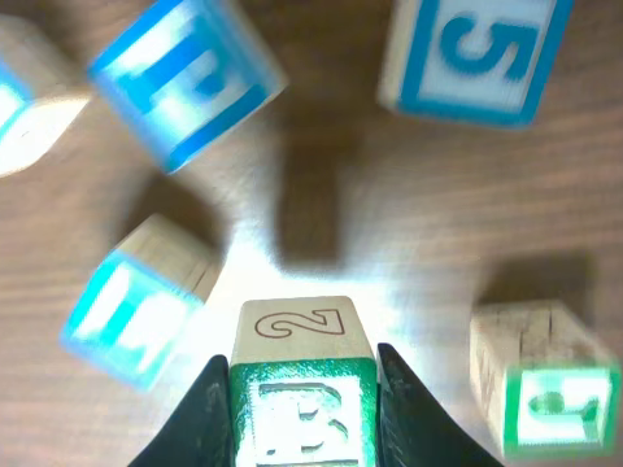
Find the distance between pixel (257, 228) and pixel (323, 210).
A) 4 cm
B) 2 cm

B) 2 cm

Report the depth value at pixel (323, 210).
A) 23 cm
B) 13 cm

B) 13 cm

Which one is closer up, pixel (609, 405) or pixel (161, 410)?
A) pixel (609, 405)
B) pixel (161, 410)

A) pixel (609, 405)

Pixel (264, 286) is how far from the camera?
A) 26 cm
B) 14 cm

B) 14 cm

Find the distance between pixel (155, 344) and the camera.
A) 19 cm
B) 12 cm
C) 29 cm

B) 12 cm

Where along the depth axis is pixel (306, 131), counting from the camera?
A) 12 cm
B) 23 cm
C) 43 cm
D) 79 cm

A) 12 cm

What's the distance from my viewpoint to pixel (257, 228)?
A) 9 cm
B) 14 cm

B) 14 cm

